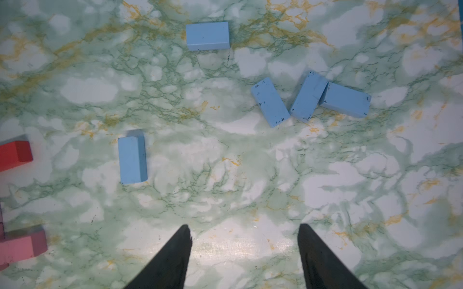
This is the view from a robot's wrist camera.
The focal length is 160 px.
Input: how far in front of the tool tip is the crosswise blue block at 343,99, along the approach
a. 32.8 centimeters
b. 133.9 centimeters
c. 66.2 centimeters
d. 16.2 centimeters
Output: d. 16.2 centimeters
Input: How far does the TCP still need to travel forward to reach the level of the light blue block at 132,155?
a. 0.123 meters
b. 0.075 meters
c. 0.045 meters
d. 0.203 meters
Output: a. 0.123 meters
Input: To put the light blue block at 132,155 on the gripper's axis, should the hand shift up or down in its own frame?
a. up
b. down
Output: b. down
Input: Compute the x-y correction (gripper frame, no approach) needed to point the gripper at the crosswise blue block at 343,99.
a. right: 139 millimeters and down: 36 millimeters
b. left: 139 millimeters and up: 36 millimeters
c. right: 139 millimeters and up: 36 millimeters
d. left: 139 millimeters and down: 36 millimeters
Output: c. right: 139 millimeters and up: 36 millimeters
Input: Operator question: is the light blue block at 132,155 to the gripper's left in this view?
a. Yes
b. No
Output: a. Yes
